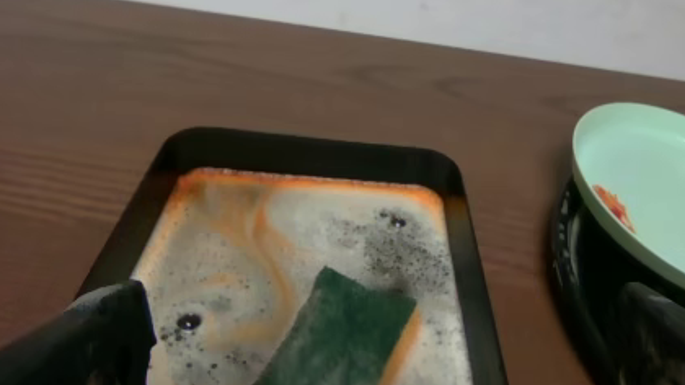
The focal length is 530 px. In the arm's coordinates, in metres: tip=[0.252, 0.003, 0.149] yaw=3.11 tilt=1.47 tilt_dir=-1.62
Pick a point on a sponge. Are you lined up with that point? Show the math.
Sponge: pixel (320, 377)
Going straight down, the gripper lands: below the picture
Error right in the picture ≈ -0.006 m
Error up in the picture ≈ 0.069 m
Picture right, in the arm's axes = (cos(yaw), sin(yaw)) = (cos(3.11), sin(3.11)) = (-1.000, 0.032)
Picture up, in the arm's axes = (-sin(yaw), cos(yaw)) = (-0.032, -1.000)
Move = error right × picture right + error up × picture up = -0.006 × (-1.000, 0.032) + 0.069 × (-0.032, -1.000) = (0.004, -0.069) m
Target = tip + move = (0.252, 0.003) + (0.004, -0.069) = (0.256, -0.066) m
Distance to move = √(0.004² + (-0.069)²) = 0.069 m
Lined up (within 0.02 m)? 0.069 ≥ 0.02, so no
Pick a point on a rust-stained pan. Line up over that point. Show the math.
Rust-stained pan: pixel (263, 206)
Going straight down, the gripper lands: below the picture
Error right in the picture ≈ -0.052 m
Error up in the picture ≈ 0.190 m
Picture right, in the arm's axes = (cos(yaw), sin(yaw)) = (cos(3.11), sin(3.11)) = (-1.000, 0.032)
Picture up, in the arm's axes = (-sin(yaw), cos(yaw)) = (-0.032, -1.000)
Move = error right × picture right + error up × picture up = -0.052 × (-1.000, 0.032) + 0.190 × (-0.032, -1.000) = (0.046, -0.192) m
Target = tip + move = (0.252, 0.003) + (0.046, -0.192) = (0.298, -0.189) m
Distance to move = √(0.046² + (-0.192)²) = 0.197 m
Lined up before moving (within 0.02 m)? 0.197 ≥ 0.02, so no
